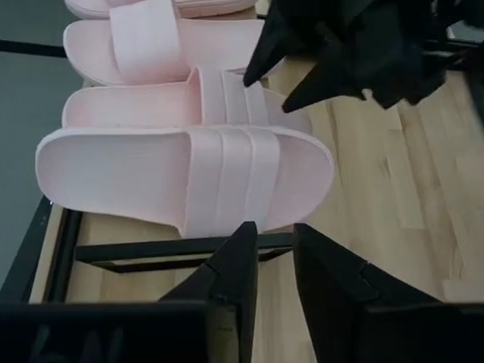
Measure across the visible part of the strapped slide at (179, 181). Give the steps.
Physical span ≈ 26.3 cm
Edge pixels: (38, 184), (332, 179)
Apparent span = √((332 - 38)² + (184 - 179)²) = 294 px
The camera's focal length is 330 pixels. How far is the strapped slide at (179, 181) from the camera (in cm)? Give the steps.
Distance from the camera = focal length · physical span / apparent span = 330 · 26.3 / 294 = 29.5 cm
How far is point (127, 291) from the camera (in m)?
0.42
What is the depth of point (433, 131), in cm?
61.3
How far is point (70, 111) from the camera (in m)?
0.32
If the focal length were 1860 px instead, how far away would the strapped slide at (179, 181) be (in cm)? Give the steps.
Distance from the camera = focal length · physical span / apparent span = 1860 · 26.3 / 294 = 166.4 cm
